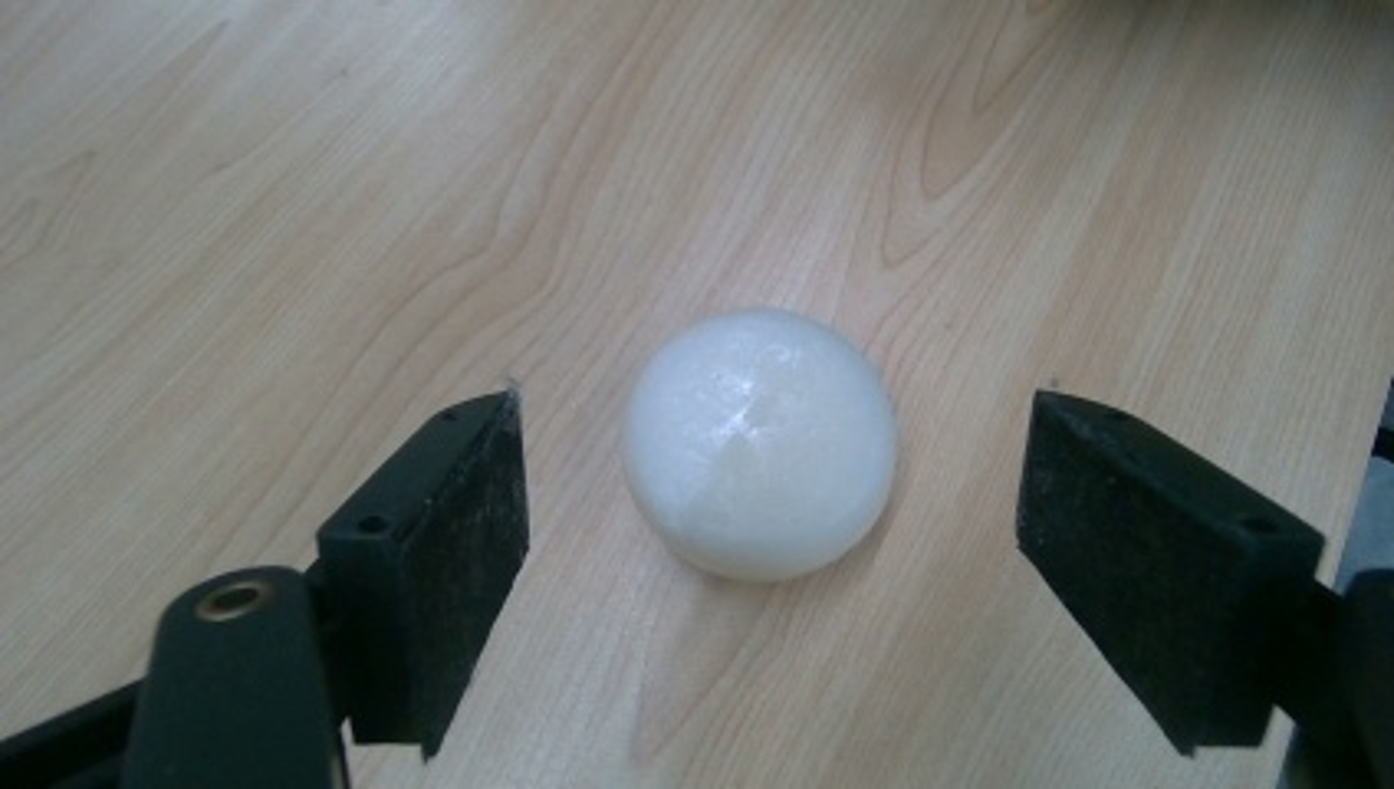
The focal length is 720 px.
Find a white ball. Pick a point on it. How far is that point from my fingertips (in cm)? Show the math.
Where the fingertips would meet: at (758, 442), depth ~ 11.4 cm
White ball: at (761, 419), depth ~ 16.2 cm
Ahead = object depth - fingertip depth = 16.2 - 11.4 = 4.8 cm
Right of the fingertips ~ 0.5 cm
Down from the fingertips ~ -0.2 cm
Distance = sqrt(ahead**2 + right**2 + down**2) = sqrt(4.8**2 + 0.5**2 + (-0.2)**2) = 4.8 cm
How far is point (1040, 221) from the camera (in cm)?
21.7
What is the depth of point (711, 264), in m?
0.222
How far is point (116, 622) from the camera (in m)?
0.196
